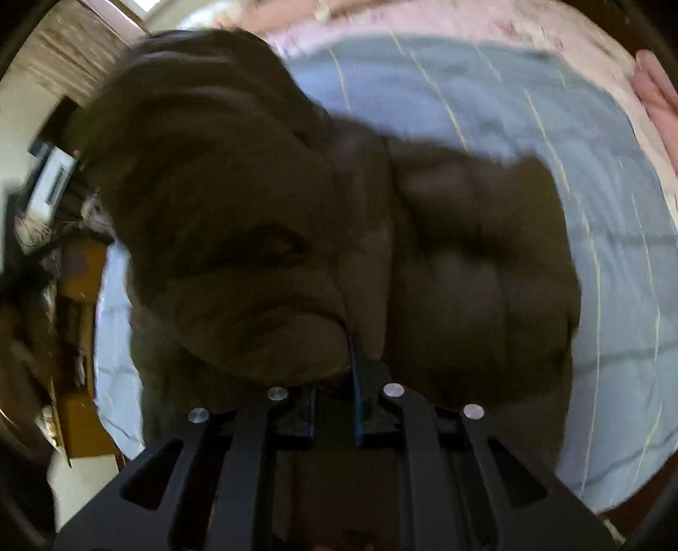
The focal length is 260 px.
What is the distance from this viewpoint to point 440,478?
4.3cm

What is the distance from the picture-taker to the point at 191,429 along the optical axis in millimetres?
60

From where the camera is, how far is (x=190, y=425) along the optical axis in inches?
2.44

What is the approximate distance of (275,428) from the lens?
69 millimetres

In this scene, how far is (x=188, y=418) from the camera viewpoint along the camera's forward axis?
6.5 centimetres

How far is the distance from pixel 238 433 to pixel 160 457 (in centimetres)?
2.6

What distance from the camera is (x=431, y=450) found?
0.053 metres

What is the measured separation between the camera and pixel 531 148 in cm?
26.3

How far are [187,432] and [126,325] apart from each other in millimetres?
678

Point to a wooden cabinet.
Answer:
[79,297]

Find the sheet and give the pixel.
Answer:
[571,178]

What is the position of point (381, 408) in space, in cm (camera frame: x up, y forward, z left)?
(-4.1, 7.6, -1.4)

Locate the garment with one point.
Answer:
(483,262)

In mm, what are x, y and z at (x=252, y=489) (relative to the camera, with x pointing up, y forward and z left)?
(-46, 41, 19)

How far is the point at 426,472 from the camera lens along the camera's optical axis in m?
0.046
